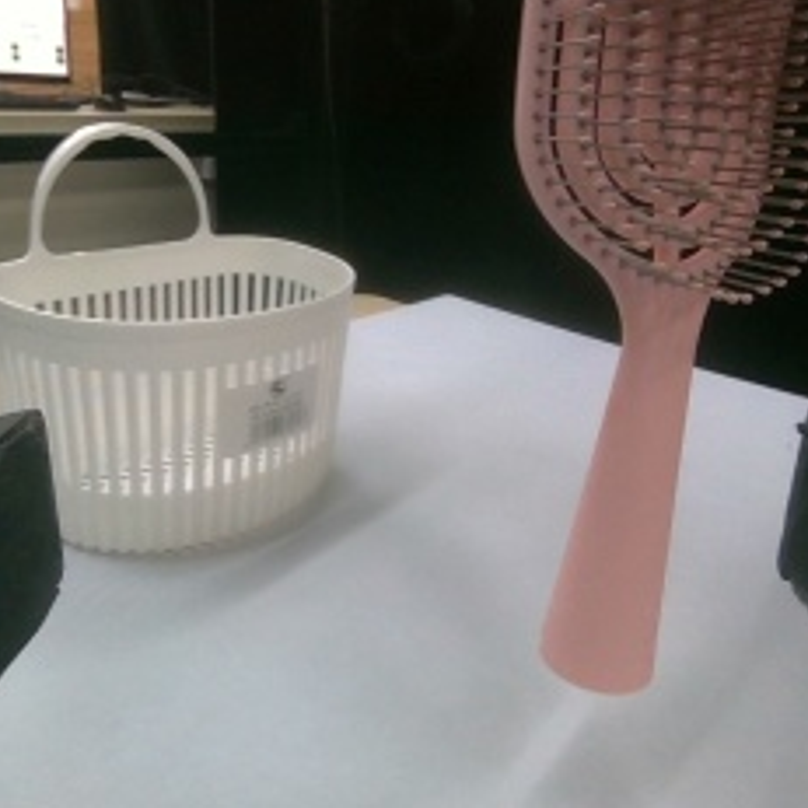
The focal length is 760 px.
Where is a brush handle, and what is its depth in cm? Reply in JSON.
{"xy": [624, 494], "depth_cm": 18.8}
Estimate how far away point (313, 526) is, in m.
0.330
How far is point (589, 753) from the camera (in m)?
0.228
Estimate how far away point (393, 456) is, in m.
0.394
